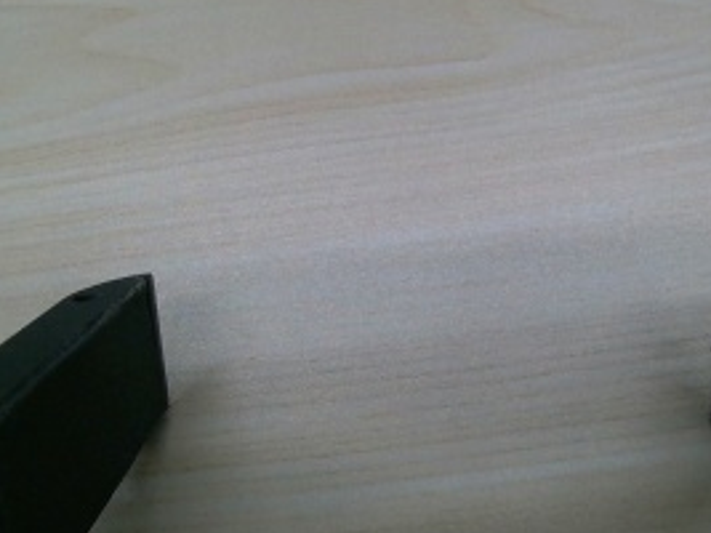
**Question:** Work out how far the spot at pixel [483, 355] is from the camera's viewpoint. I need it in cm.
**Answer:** 10.9 cm

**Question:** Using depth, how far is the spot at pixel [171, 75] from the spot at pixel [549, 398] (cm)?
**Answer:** 11.2 cm

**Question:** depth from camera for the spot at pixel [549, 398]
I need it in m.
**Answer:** 0.105 m

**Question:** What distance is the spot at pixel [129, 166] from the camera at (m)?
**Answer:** 0.131 m

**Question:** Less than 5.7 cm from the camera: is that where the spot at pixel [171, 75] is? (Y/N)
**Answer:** N

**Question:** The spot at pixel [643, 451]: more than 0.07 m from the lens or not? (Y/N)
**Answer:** Y

